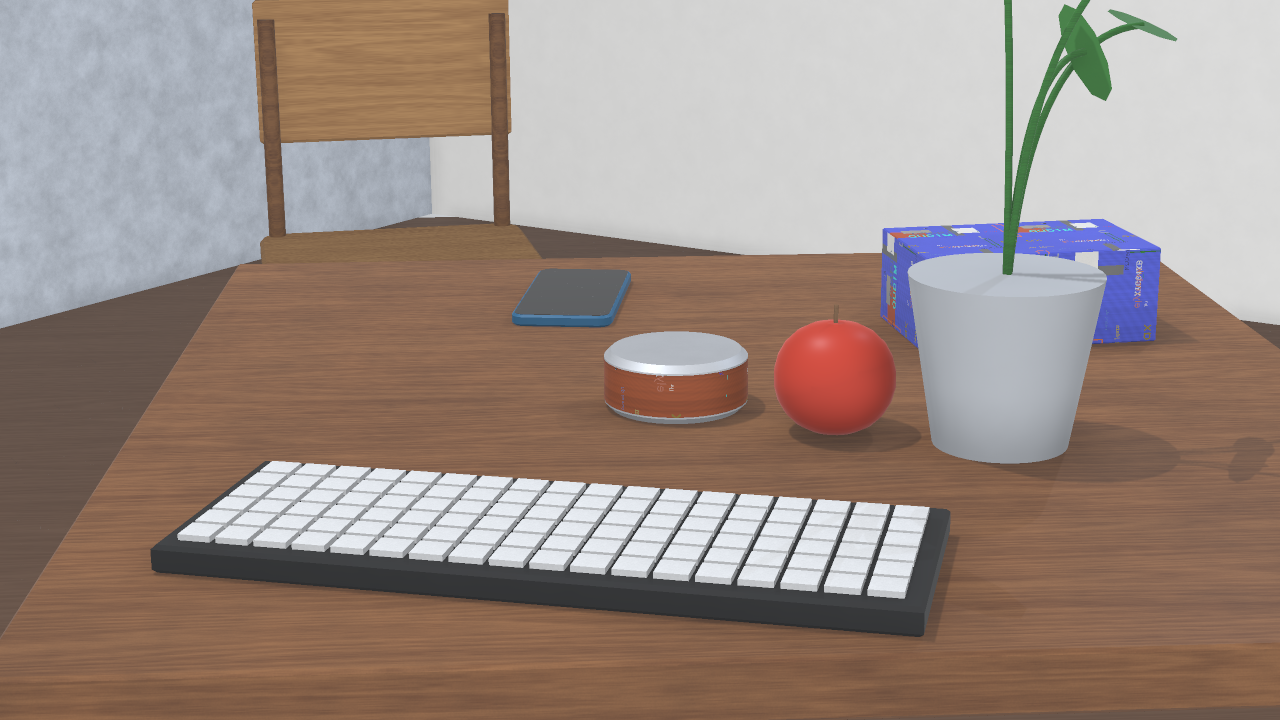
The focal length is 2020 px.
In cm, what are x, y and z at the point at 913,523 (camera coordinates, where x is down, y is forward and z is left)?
(7.7, 95.0, -12.9)

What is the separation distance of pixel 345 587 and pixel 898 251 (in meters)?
0.553

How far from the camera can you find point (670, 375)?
1149 millimetres

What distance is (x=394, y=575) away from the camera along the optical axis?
2.991 ft

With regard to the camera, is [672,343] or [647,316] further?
[647,316]

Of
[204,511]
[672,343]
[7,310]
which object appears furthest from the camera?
[7,310]

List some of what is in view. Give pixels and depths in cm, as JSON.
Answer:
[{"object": "keyboard", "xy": [572, 546], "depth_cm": 92.3}, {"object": "phone", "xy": [572, 298], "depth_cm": 142.1}]

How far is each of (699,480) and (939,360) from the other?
0.478 ft

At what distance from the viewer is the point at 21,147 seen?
4623 mm

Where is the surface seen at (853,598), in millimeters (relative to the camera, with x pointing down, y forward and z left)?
(103, 869, -92)

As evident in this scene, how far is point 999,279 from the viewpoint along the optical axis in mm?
1085

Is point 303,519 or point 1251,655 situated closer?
point 1251,655

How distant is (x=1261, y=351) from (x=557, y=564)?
0.602 metres

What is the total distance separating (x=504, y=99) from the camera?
3.397 meters

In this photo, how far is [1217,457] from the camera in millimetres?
1095

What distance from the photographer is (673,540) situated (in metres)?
0.930

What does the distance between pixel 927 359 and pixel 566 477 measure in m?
0.206

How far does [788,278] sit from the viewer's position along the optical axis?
1.512m
